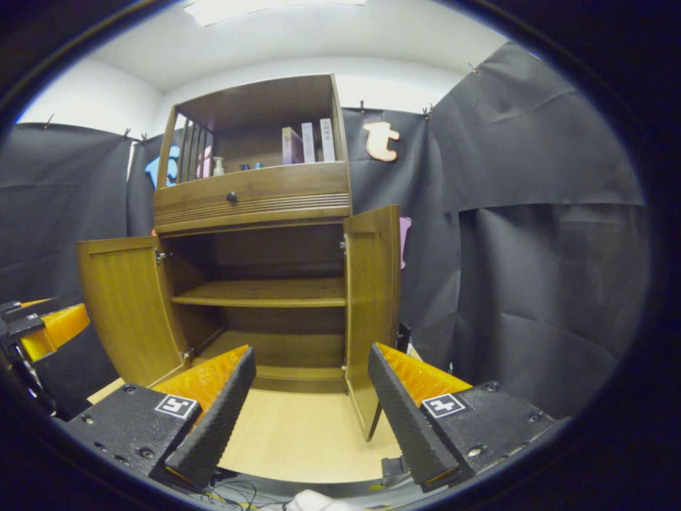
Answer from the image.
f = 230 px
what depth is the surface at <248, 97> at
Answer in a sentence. The camera sees the surface at <248, 97> at a depth of 59.4 cm.
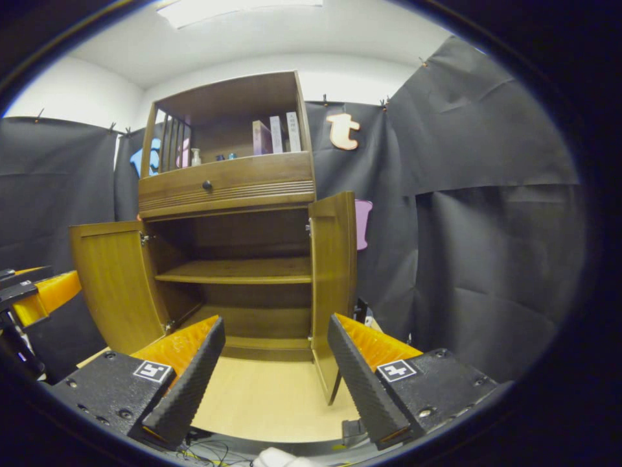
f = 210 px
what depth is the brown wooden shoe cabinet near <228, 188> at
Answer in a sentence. The camera sees the brown wooden shoe cabinet near <228, 188> at a depth of 51.5 cm.
